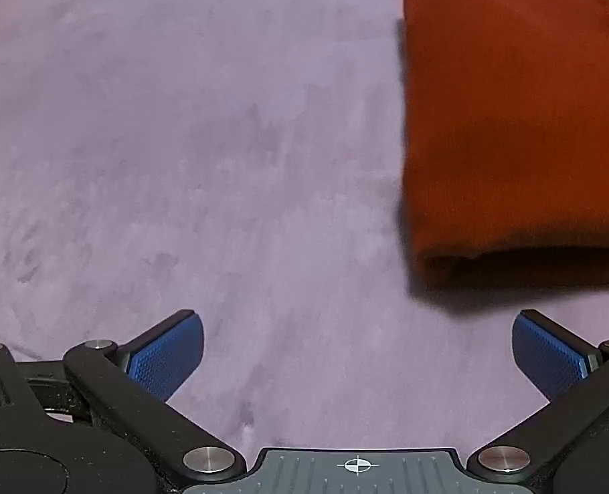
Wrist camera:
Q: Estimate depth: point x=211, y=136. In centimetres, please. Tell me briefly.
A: Point x=211, y=136 sits about 33.6 cm away.
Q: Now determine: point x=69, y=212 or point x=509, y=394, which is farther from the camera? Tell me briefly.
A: The farther one is point x=69, y=212.
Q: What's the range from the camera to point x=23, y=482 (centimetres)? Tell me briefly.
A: 5.6 cm, roughly.
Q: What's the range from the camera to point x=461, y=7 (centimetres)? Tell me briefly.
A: 28.0 cm from the camera.
